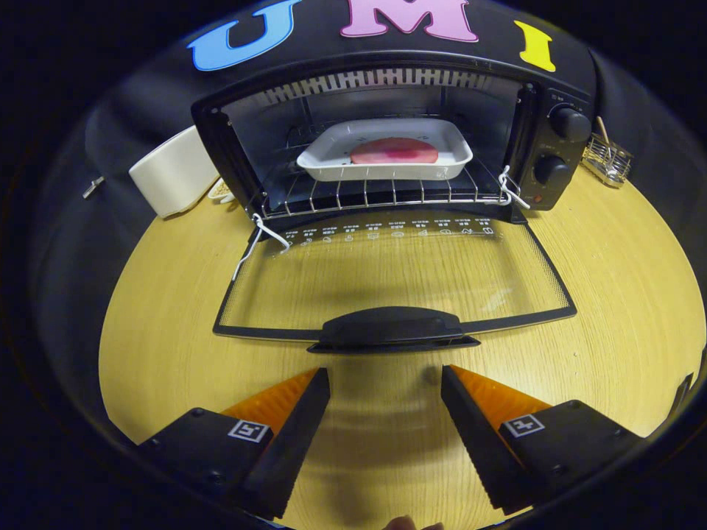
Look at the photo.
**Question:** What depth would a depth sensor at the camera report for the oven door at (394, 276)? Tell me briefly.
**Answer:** From the lens, the oven door at (394, 276) is about 20.5 cm away.

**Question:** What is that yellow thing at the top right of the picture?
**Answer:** It's a yellow cut-out of the letter I.

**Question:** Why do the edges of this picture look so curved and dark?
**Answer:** Wide fisheye lens with dark corners

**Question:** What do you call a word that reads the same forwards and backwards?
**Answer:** A palindrome

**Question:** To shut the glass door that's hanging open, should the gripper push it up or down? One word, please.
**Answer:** Up

